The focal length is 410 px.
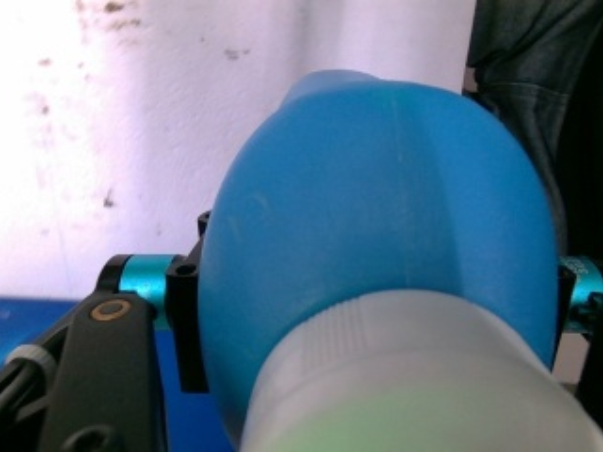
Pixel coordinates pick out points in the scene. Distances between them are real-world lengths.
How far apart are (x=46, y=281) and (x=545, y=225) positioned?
363mm

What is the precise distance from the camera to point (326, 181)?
0.255 ft

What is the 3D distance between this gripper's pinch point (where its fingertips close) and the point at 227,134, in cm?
21.0

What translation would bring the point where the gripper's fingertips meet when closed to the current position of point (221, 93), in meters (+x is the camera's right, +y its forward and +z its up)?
(-0.069, 0.175, 0.101)

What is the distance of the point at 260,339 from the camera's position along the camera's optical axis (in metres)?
0.08

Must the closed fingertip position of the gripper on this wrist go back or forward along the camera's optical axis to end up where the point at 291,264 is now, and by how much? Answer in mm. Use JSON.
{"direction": "back", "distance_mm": 37}

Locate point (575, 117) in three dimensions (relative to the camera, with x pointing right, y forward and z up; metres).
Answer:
(0.230, 0.333, 0.091)

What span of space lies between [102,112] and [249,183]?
0.26 meters

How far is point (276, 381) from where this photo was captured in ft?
0.20

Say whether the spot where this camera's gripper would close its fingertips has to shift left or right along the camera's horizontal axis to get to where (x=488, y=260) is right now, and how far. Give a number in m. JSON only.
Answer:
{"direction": "right", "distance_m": 0.022}

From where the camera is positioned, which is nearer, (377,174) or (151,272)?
(377,174)

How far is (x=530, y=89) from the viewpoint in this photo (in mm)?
368

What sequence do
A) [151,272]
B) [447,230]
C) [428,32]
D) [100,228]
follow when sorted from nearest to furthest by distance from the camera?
[447,230]
[151,272]
[428,32]
[100,228]

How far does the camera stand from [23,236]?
32.2 centimetres

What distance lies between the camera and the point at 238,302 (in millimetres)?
80

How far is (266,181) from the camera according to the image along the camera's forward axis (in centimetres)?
8.1

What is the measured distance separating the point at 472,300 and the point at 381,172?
0.094 feet

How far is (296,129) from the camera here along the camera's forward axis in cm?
8.3

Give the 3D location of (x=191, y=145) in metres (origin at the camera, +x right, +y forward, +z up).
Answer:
(-0.080, 0.300, 0.058)

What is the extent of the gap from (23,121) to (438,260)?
0.32m

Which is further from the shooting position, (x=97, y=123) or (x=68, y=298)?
(x=68, y=298)

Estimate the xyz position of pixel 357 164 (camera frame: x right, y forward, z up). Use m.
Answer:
(0.011, 0.077, 0.012)

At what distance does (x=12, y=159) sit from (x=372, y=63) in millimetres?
268

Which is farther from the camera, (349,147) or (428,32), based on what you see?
(428,32)

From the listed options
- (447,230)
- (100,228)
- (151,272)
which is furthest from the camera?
(100,228)

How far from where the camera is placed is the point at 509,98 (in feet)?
1.25

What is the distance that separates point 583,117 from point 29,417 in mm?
399
